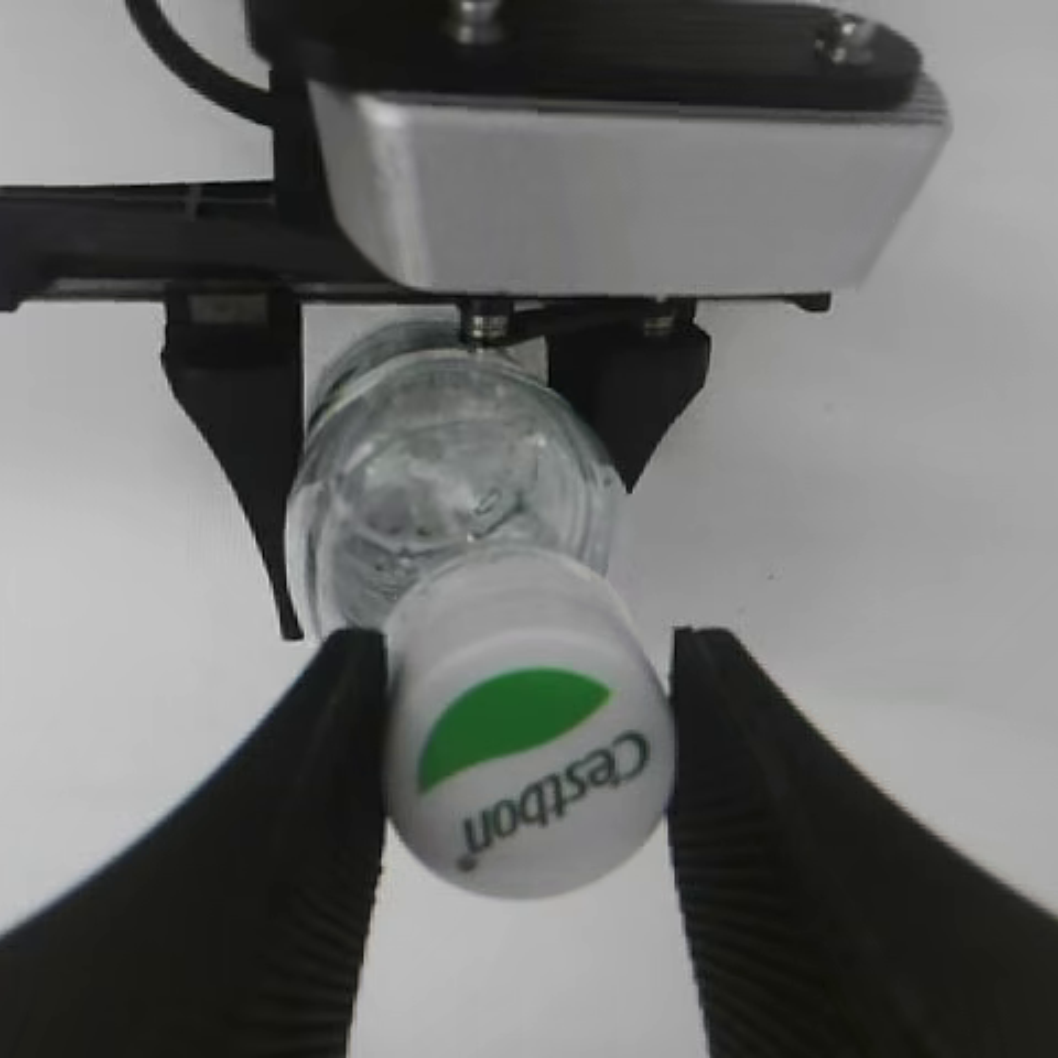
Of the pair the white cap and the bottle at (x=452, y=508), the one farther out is the bottle.
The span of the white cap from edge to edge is 3 cm.
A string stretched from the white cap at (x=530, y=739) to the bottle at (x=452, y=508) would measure 6 cm.
